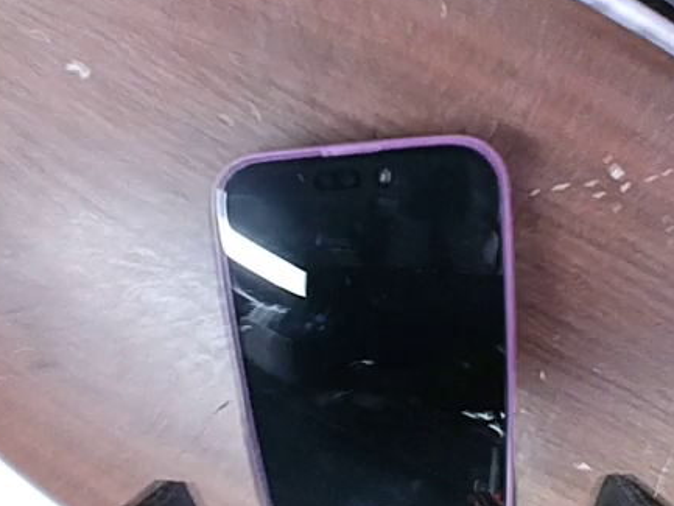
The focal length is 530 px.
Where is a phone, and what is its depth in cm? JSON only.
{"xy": [366, 254], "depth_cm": 12.6}
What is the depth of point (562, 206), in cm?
14.3
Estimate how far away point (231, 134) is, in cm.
14.5
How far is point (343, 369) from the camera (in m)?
0.13
